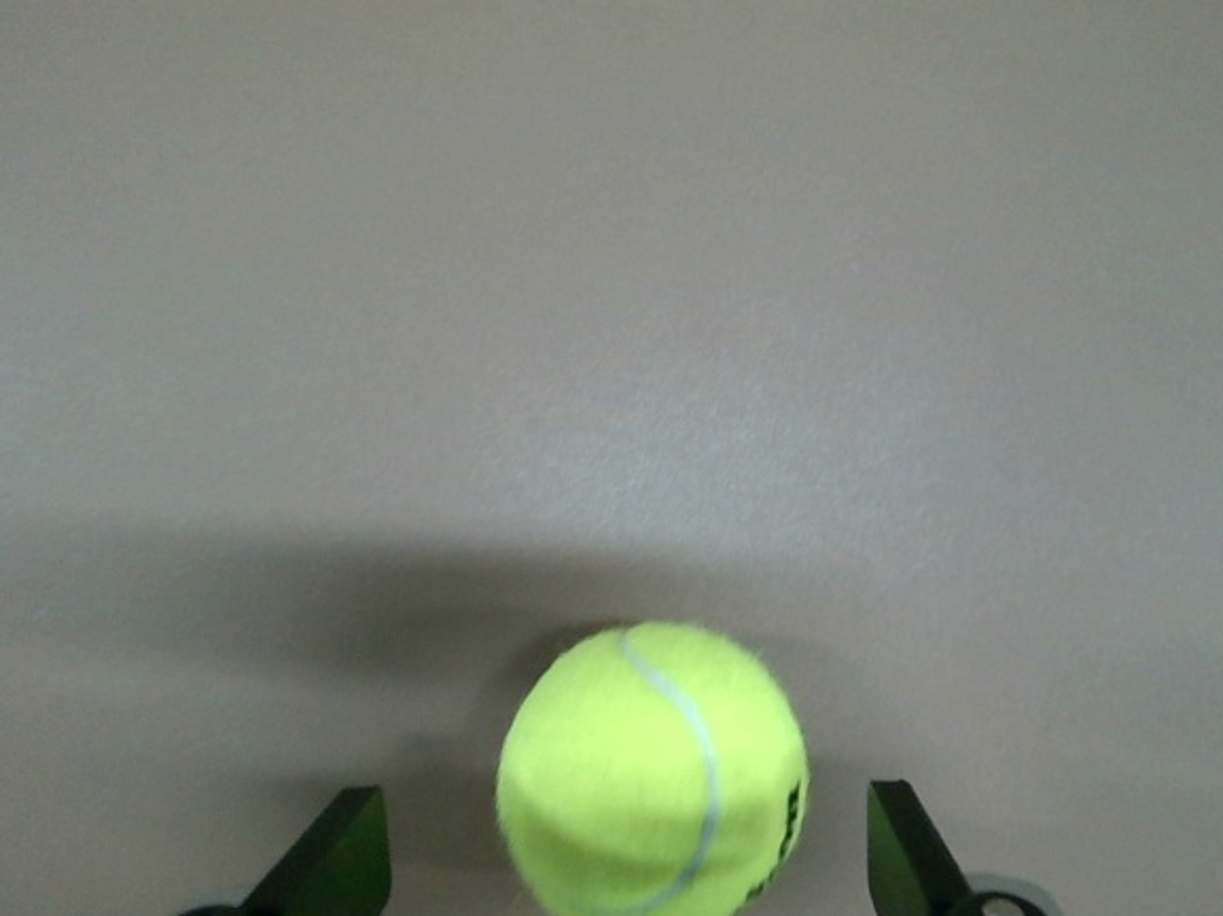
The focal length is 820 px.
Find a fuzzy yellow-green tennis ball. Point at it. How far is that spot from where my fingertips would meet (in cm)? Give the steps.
Where the fingertips would meet: at (629, 811), depth: about 16.4 cm
Fuzzy yellow-green tennis ball: at (651, 781), depth: about 15.6 cm
Ahead = object depth - fingertip depth = 15.6 - 16.4 = -0.8 cm
Right of the fingertips: about 0.5 cm
Down from the fingertips: about -0.8 cm
Total distance = sqrt(ahead^2 + right^2 + down^2) = sqrt((-0.8)^2 + 0.5^2 + (-0.8)^2) = 1.2 cm
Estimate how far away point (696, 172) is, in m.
0.216
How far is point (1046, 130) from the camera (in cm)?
22.4
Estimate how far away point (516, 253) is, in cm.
21.2
